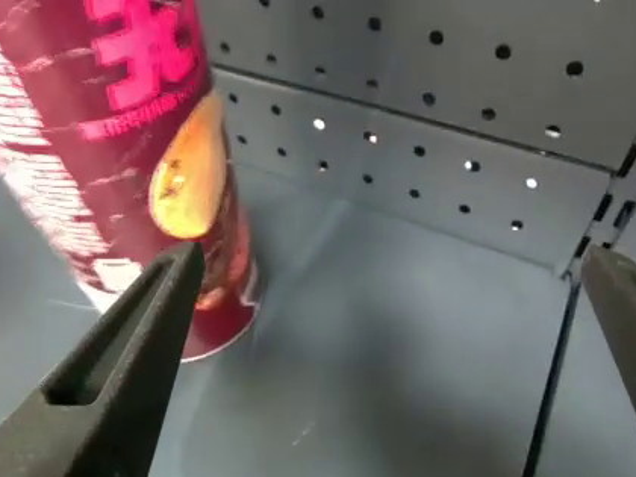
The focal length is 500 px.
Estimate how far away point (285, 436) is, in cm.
18.8
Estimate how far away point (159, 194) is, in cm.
13.8
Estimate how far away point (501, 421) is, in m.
0.189
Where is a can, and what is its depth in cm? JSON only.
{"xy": [71, 77], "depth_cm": 10.5}
